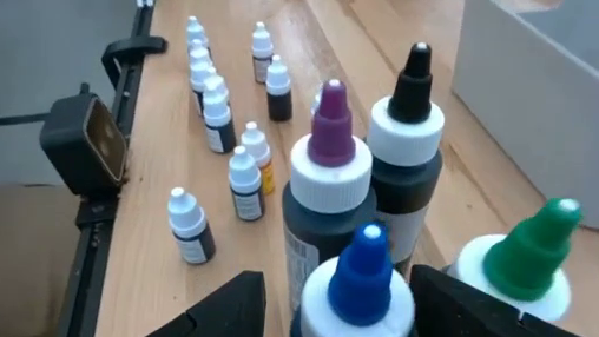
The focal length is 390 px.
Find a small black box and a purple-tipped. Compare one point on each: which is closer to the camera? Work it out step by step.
Small black box: at (89, 140), depth ≈ 21.6 cm
Purple-tipped: at (329, 177), depth ≈ 12.0 cm
Compare the depths: 12.0 < 21.6
Closer to the camera: purple-tipped
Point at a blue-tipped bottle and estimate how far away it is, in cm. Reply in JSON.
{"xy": [362, 293], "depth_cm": 8.0}
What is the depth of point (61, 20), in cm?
241.6
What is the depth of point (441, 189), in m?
0.251
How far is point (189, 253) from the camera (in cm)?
20.6
